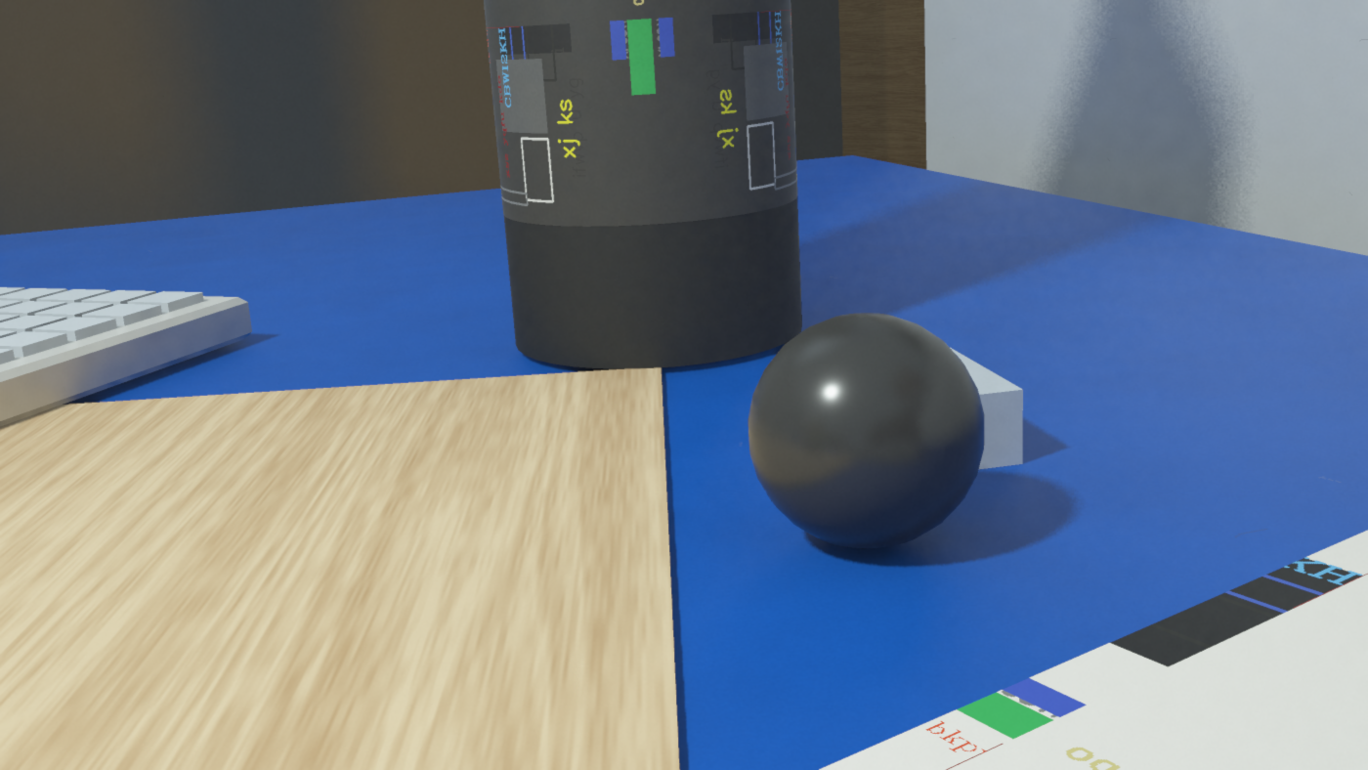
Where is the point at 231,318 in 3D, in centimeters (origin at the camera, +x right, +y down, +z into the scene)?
(-14.5, -2.1, 44.5)

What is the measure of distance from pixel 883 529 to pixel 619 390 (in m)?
0.137

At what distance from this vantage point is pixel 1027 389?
35.1 cm

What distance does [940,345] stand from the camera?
24.5 centimetres

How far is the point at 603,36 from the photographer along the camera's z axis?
14.31 inches

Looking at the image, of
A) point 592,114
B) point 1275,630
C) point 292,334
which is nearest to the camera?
point 1275,630

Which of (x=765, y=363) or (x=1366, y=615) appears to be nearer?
(x=1366, y=615)

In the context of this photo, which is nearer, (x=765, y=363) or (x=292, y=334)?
(x=765, y=363)

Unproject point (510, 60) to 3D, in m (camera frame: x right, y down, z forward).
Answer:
(-0.047, -0.089, 0.381)

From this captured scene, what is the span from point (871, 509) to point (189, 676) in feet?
0.372

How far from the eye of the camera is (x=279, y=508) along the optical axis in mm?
290

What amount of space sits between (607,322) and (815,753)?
0.696ft

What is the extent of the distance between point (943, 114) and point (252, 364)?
58.3cm

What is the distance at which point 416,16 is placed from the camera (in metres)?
3.232

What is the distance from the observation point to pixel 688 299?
38.2 centimetres

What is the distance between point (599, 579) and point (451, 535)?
0.040 m

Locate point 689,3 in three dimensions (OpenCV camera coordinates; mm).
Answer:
(1, -100, 363)

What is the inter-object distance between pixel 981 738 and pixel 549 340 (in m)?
0.280

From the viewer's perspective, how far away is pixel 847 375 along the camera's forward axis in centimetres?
23.6

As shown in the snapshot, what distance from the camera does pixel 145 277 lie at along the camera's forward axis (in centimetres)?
59.9

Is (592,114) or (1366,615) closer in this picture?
(1366,615)

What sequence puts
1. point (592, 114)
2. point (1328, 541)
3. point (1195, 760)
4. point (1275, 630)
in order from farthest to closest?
point (592, 114), point (1328, 541), point (1275, 630), point (1195, 760)

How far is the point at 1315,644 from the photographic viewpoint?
0.142 meters
